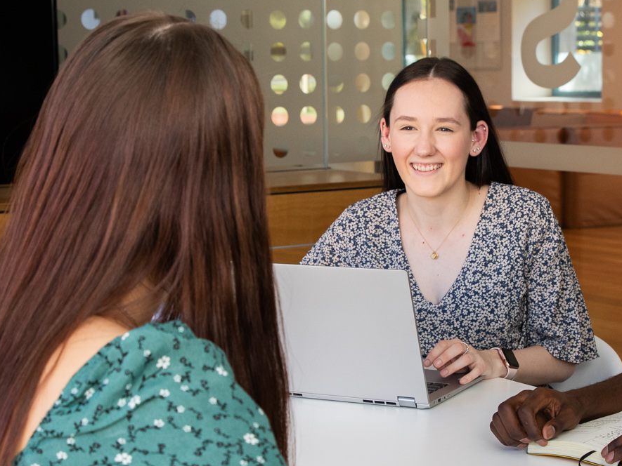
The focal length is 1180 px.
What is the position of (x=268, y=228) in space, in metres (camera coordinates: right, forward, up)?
(-0.04, 1.07, 0.00)

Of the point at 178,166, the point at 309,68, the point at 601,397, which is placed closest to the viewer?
the point at 178,166

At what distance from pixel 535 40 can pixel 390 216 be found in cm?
199

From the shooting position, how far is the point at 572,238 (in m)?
4.41

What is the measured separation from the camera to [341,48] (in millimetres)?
5158

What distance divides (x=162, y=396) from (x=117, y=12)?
424cm

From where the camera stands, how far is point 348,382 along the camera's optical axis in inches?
80.0

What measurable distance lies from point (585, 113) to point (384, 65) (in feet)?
3.94

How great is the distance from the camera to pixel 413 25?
5165 mm

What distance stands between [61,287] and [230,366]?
15 cm

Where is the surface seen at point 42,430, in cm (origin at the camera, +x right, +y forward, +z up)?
(-21, 93, -15)

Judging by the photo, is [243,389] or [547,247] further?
[547,247]

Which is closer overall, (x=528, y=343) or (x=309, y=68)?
(x=528, y=343)

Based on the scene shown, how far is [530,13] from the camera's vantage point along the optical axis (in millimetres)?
4483

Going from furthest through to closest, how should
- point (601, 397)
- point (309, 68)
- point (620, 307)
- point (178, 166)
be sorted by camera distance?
point (309, 68), point (620, 307), point (601, 397), point (178, 166)

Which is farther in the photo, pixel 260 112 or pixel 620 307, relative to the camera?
pixel 620 307

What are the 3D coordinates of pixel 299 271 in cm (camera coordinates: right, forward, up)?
(-2, 198, -7)

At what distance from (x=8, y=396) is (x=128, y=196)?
19 cm

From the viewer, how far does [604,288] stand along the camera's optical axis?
4414 millimetres

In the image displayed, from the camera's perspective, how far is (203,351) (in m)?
0.93

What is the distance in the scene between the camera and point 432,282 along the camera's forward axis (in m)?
2.62

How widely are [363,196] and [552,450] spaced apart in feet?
9.37

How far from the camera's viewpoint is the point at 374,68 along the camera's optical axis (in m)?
5.19
